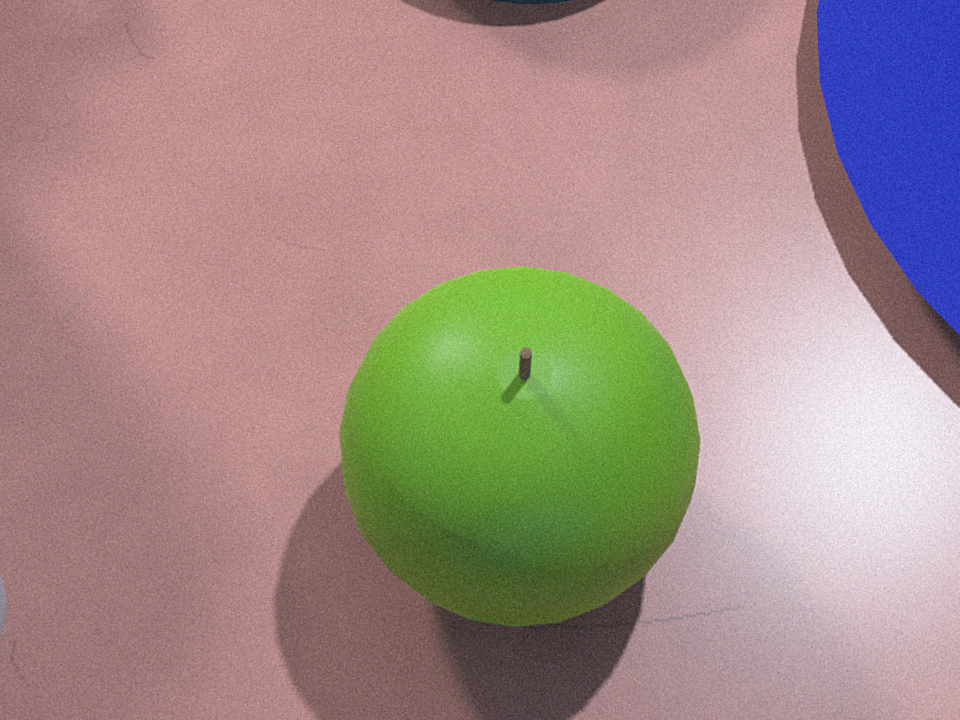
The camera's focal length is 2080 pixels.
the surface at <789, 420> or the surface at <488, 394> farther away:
surface at <789, 420>
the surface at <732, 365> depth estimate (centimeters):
51
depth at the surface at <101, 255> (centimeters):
52
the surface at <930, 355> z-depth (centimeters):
51
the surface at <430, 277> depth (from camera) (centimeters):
52
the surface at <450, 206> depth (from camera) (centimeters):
53
